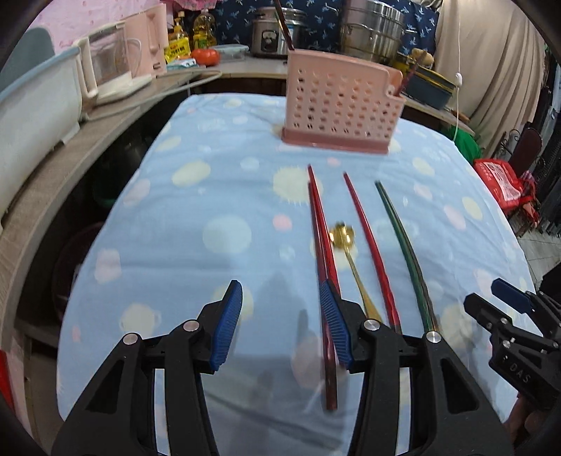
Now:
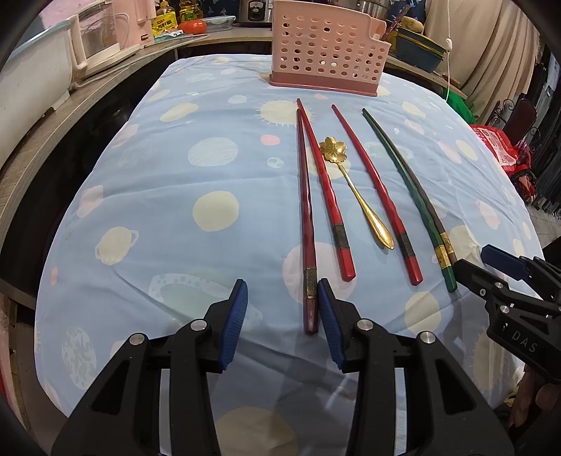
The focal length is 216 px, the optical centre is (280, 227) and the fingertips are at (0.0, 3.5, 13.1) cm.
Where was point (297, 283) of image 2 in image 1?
[302, 372]
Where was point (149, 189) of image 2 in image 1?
[166, 270]
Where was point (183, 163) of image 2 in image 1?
[198, 245]
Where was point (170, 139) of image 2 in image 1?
[184, 211]
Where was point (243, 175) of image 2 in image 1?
[257, 267]
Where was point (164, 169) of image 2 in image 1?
[179, 248]
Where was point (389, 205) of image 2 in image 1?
[388, 297]
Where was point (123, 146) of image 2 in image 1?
[135, 208]
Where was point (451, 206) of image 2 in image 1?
[448, 284]
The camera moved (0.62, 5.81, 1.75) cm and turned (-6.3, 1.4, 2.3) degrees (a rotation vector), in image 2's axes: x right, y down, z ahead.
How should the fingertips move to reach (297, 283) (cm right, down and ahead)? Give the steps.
Same point in image 1: (302, 372)
Lens distortion: too large to triangulate
Depth by eye ≈ 12.9 cm
Right of the camera = (x - centre x) * depth / focal length = (297 - 280) * 12.9 / 216 = 1.0 cm
Down from the camera = (y - centre y) * depth / focal length = (283 - 227) * 12.9 / 216 = 3.3 cm
Offset = (right, down, depth) - fingertips = (1.0, 3.3, 12.9) - (0.0, 3.5, 13.1) = (1.0, -0.2, -0.2) cm
If I closed now, would that point be between the fingertips? yes
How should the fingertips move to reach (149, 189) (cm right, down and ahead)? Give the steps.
Same point in image 1: (166, 270)
Lens distortion: too large to triangulate
Depth by eye ≈ 16.2 cm
Right of the camera ≈ -11.5 cm
Down from the camera ≈ -3.3 cm
Offset = (right, down, depth) - fingertips = (-11.5, -3.3, 16.2) - (0.0, 3.5, 13.1) = (-11.5, -6.8, 3.1) cm
If I closed now, would that point be between the fingertips? no
